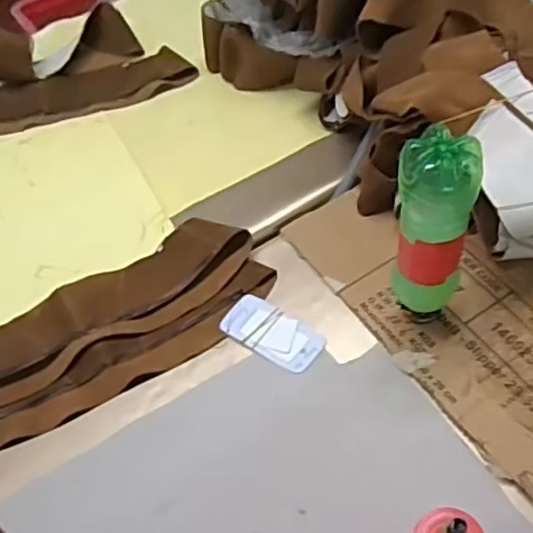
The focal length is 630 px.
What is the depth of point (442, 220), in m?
0.514
